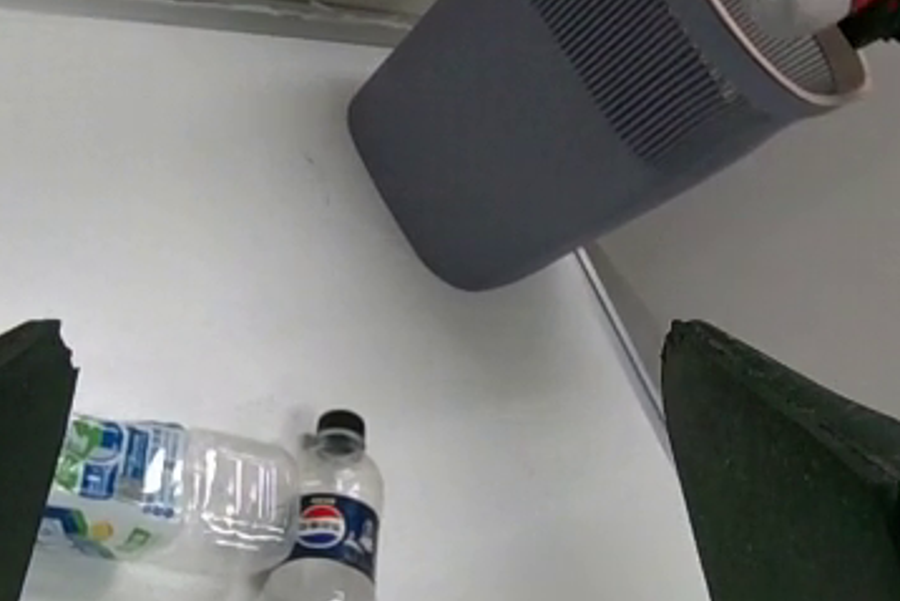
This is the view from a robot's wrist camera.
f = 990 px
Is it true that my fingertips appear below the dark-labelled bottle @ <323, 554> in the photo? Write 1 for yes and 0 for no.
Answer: 0
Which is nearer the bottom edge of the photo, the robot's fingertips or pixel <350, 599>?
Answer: pixel <350, 599>
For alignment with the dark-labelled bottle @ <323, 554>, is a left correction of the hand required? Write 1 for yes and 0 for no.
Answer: 1
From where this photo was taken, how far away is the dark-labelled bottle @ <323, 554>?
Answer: 0.51 m
